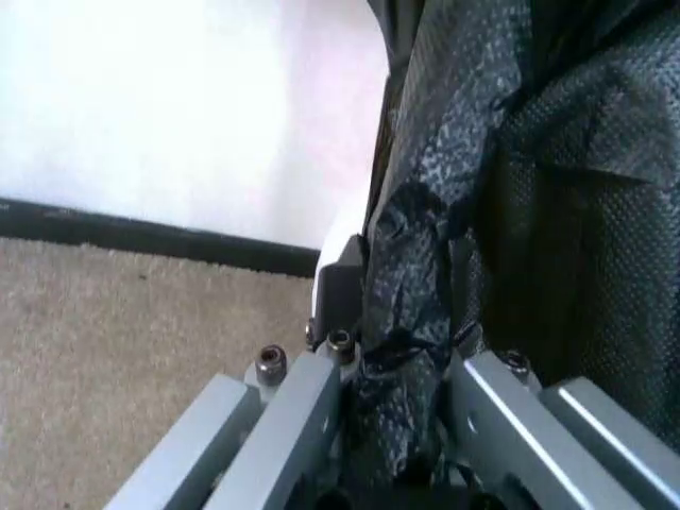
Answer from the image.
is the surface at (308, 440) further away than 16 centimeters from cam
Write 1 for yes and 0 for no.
0

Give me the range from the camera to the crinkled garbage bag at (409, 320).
8.1 centimeters.

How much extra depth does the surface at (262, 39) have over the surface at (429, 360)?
25.0 centimeters.

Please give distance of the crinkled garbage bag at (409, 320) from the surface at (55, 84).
40.8 centimeters.

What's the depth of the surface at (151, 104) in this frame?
35.8 centimeters.

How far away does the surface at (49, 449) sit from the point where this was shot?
37.0 centimeters.

